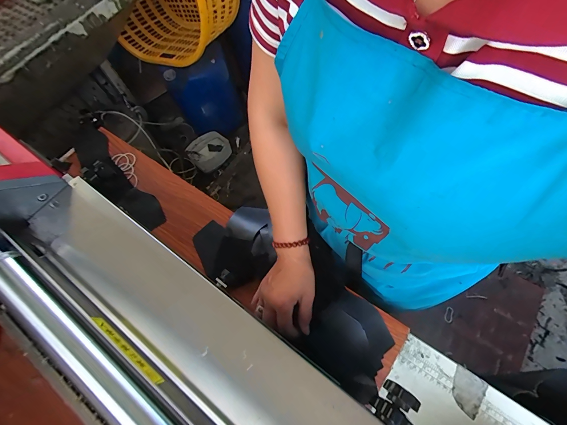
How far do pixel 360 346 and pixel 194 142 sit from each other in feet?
4.167

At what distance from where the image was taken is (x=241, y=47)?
1.392 metres

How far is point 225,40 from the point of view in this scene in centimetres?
122.5

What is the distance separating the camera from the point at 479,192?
0.169 meters

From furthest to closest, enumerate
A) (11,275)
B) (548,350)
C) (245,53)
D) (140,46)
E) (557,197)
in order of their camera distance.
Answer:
(245,53) → (140,46) → (548,350) → (11,275) → (557,197)

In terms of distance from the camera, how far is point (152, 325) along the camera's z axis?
49.0 cm

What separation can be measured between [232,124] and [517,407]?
156.3 cm

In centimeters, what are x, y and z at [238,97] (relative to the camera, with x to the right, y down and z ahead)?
(-24.1, -62.3, 153.6)

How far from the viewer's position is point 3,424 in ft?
1.529

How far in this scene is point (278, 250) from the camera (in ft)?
1.426

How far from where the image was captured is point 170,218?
603mm

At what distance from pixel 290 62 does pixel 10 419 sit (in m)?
0.691

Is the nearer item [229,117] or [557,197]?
[557,197]

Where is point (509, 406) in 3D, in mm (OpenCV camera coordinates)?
(347, 299, 437)

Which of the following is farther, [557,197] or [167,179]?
[167,179]

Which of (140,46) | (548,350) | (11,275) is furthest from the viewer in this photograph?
(140,46)

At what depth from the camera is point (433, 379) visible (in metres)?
0.459

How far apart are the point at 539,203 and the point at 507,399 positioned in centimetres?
46.4

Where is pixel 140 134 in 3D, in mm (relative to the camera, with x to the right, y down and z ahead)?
(-610, -334, 1214)

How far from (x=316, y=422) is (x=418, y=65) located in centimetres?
54.0

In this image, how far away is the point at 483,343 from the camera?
1.113m

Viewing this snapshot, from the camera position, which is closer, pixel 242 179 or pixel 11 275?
pixel 11 275
